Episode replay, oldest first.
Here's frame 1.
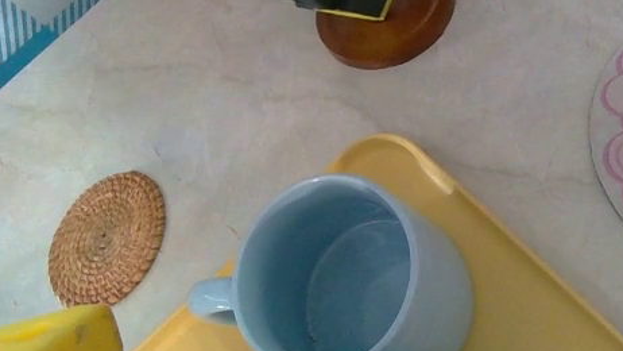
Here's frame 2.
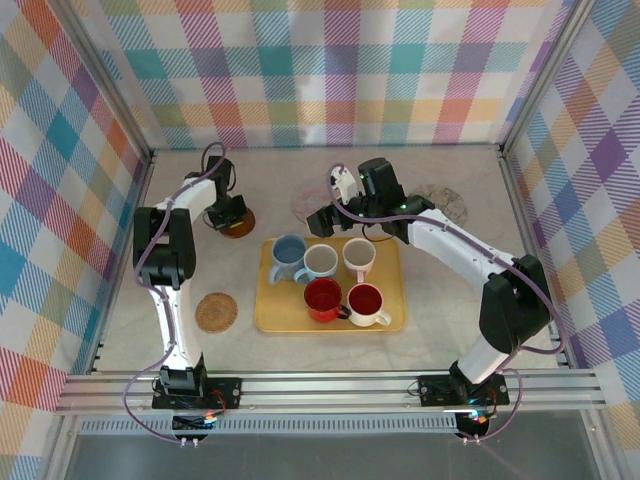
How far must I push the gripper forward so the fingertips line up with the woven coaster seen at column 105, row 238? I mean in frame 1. 25.3 cm
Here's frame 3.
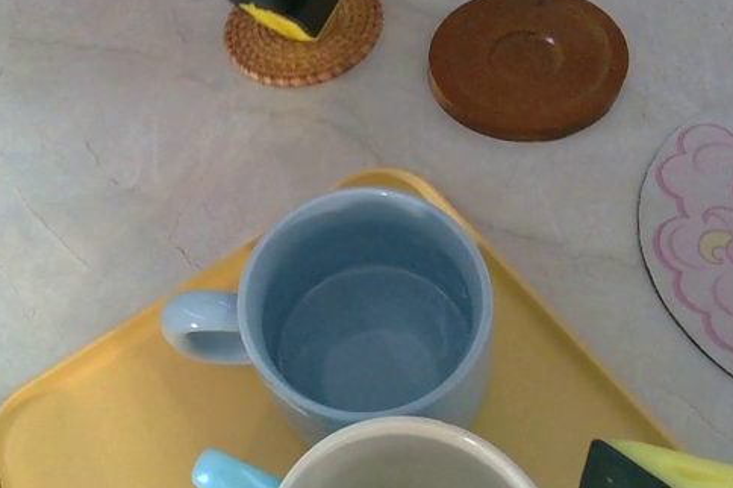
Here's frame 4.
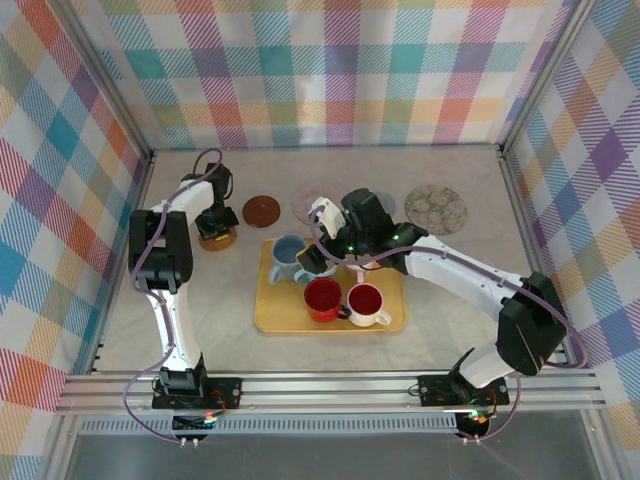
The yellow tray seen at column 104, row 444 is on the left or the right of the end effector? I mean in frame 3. left
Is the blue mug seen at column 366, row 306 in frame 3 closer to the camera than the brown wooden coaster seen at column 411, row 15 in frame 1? yes
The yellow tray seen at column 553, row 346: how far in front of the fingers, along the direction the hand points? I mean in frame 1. 12.0 cm
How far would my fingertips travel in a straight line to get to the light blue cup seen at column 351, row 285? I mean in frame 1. 22.4 cm
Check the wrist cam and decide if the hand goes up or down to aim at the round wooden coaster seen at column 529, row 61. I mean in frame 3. up
